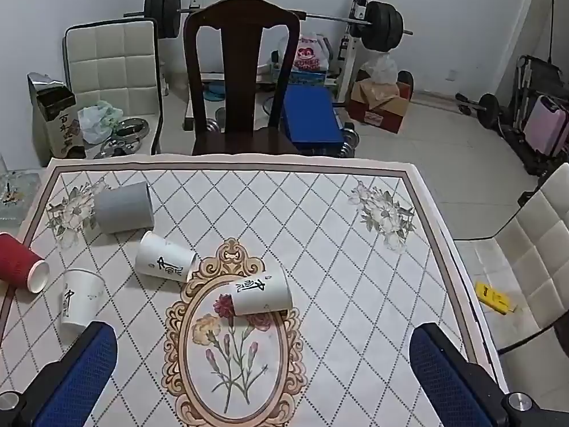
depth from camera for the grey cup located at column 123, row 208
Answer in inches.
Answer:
23.2 inches
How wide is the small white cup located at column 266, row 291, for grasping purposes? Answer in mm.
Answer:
59 millimeters
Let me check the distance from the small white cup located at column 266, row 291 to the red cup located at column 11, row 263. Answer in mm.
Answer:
438 millimeters
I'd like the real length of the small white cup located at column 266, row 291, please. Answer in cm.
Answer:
8.6 centimeters
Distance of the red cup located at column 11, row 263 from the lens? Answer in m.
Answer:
0.493 meters
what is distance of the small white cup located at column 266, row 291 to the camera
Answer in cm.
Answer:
51.9 centimeters
